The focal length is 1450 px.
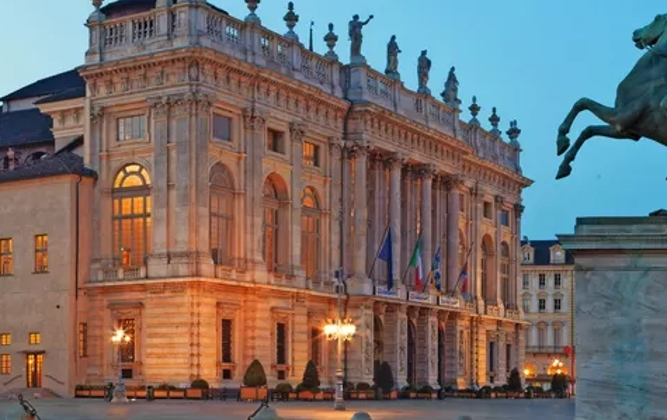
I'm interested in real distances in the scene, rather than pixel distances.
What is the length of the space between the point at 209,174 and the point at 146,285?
6219 millimetres

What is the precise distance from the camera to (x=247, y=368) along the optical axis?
69883mm

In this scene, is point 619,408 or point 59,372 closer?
point 619,408

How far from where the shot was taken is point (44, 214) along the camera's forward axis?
2822 inches

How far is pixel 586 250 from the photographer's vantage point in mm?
15826

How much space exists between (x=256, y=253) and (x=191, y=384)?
884cm

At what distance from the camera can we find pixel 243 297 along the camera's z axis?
71790 millimetres

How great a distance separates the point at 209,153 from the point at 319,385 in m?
13.8

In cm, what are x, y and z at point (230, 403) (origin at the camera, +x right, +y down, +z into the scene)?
(-431, 815, 6084)

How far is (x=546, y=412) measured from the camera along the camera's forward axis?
198ft

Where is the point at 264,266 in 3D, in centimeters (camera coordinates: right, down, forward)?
(-349, 285, 7352)

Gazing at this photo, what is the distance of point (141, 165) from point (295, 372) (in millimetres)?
14059

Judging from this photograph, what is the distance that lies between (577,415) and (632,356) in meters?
0.87

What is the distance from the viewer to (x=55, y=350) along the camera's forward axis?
6987 centimetres

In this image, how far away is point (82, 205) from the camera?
7136cm

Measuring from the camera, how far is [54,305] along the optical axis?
70576 millimetres

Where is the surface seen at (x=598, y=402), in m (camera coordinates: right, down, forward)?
(2.86, 2.08, 15.73)

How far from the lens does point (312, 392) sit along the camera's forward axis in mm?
70898

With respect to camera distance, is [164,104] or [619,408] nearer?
[619,408]

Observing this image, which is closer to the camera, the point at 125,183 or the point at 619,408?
the point at 619,408

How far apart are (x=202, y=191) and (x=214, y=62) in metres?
6.30
